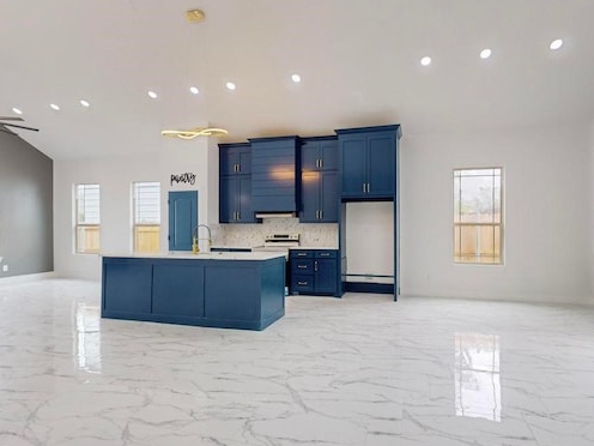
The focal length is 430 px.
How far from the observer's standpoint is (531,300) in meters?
6.95

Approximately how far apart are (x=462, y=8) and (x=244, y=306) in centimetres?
416

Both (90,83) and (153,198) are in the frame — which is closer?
(90,83)

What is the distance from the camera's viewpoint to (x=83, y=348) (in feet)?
13.8

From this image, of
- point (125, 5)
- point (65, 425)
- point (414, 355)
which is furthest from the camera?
point (125, 5)

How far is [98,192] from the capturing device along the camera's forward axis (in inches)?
380

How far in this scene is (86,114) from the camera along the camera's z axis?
7.91 m

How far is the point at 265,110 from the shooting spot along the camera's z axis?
23.9ft

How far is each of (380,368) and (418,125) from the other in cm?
472

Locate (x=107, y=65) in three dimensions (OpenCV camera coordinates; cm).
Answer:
(-288, -239, 648)

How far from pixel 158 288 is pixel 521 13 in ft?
17.3

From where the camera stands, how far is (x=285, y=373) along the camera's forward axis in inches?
139

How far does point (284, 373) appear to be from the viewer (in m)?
3.52

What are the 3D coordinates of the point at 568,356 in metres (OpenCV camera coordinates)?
(2.51, 1.24, 4.05)

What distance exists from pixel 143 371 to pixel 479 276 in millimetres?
5659

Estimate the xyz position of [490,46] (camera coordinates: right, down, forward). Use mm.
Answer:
(2392, -2187, 5430)

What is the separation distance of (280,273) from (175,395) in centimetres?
275

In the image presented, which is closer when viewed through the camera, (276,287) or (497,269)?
(276,287)

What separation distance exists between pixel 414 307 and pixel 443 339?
71.2 inches

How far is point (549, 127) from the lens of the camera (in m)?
6.90

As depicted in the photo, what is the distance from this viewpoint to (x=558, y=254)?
6845 mm

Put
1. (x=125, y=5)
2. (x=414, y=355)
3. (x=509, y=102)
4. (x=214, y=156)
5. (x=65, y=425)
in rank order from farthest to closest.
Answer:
(x=214, y=156)
(x=509, y=102)
(x=125, y=5)
(x=414, y=355)
(x=65, y=425)

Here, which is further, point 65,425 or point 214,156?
point 214,156
